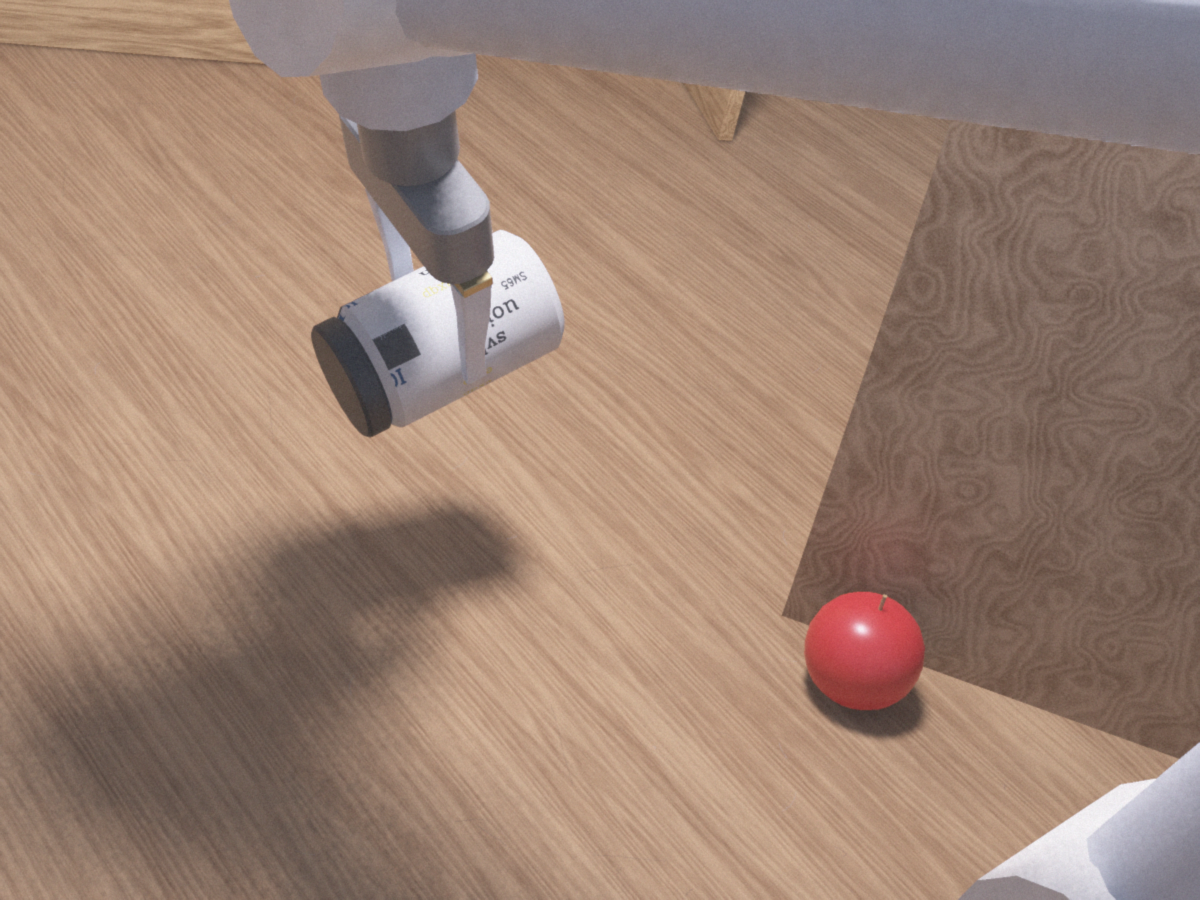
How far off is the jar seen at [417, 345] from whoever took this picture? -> ~92 centimetres
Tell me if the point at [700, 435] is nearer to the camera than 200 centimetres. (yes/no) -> Yes
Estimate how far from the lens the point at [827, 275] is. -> ~147 centimetres
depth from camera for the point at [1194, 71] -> ~51 centimetres
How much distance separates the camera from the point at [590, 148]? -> ~158 centimetres
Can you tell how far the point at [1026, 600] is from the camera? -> ~103 centimetres
